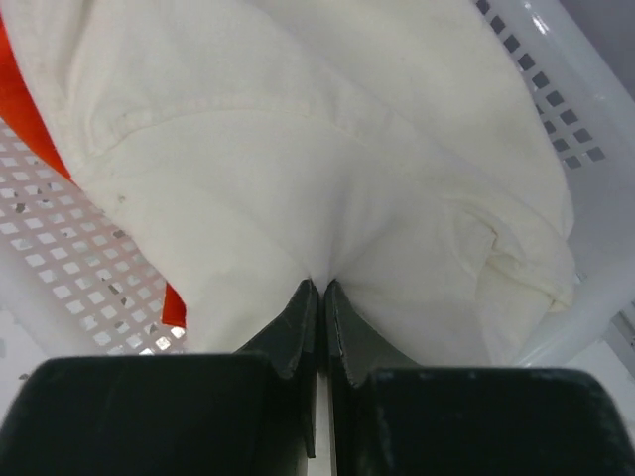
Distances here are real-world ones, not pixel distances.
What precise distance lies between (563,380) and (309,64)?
0.519 feet

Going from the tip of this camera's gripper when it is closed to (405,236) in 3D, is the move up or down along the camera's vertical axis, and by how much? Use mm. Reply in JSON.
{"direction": "up", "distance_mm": 21}

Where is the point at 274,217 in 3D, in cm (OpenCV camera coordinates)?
(-2.0, -1.0, 15.3)

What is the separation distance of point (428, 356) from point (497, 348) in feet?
0.111

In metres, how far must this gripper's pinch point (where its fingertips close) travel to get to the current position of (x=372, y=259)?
0.023

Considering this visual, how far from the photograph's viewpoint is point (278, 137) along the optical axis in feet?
0.522

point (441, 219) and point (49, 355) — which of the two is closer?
point (441, 219)

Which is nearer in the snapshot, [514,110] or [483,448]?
[483,448]

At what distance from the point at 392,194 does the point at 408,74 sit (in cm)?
5.8

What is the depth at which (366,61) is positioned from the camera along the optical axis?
174mm

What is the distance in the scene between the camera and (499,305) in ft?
0.543

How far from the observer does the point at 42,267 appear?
19.2cm

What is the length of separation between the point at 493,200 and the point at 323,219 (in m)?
0.072

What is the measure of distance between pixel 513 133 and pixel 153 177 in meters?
0.160

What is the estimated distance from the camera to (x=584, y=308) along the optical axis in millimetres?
169

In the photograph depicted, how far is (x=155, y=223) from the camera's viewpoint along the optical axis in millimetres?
169

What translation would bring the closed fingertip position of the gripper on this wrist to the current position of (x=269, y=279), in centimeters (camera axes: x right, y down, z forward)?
(-2.0, -0.4, 0.1)

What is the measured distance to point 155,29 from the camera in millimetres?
165

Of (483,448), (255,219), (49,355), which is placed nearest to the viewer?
(483,448)

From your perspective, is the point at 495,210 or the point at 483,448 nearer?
the point at 483,448

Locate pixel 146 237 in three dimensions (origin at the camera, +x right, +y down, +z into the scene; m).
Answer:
(-0.079, -0.003, 0.172)

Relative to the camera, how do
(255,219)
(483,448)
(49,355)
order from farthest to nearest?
1. (49,355)
2. (255,219)
3. (483,448)

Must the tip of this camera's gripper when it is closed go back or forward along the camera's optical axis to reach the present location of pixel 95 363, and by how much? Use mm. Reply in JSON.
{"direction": "back", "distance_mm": 115}

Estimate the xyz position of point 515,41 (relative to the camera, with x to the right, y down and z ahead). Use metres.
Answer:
(0.086, -0.092, 0.175)

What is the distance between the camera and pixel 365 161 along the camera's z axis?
0.522 feet

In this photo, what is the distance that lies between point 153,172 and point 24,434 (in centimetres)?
15.3

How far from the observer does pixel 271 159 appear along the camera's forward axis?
157mm
